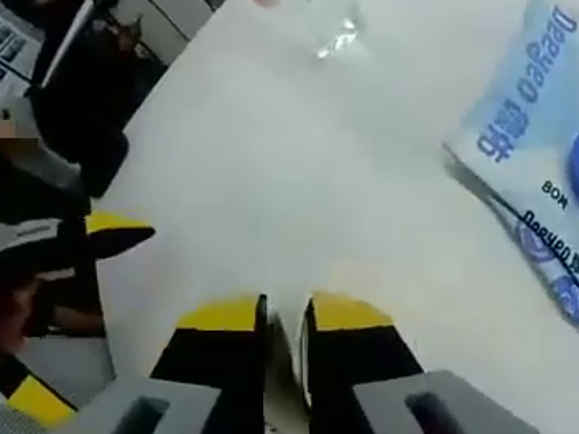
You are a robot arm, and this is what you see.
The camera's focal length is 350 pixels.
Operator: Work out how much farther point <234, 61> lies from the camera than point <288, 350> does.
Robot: ~132 millimetres
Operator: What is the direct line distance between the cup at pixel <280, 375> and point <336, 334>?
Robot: ~105 millimetres
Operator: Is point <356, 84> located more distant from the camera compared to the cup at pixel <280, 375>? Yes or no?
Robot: yes
